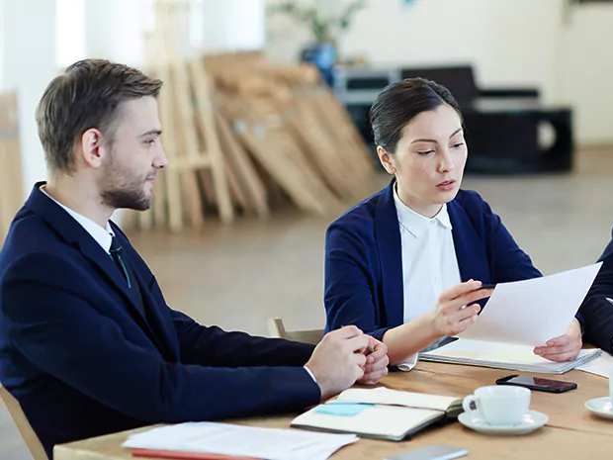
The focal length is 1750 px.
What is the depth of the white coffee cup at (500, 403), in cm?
267.6
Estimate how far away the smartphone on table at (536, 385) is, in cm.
296.3
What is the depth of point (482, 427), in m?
2.690
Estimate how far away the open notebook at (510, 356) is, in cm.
318.1
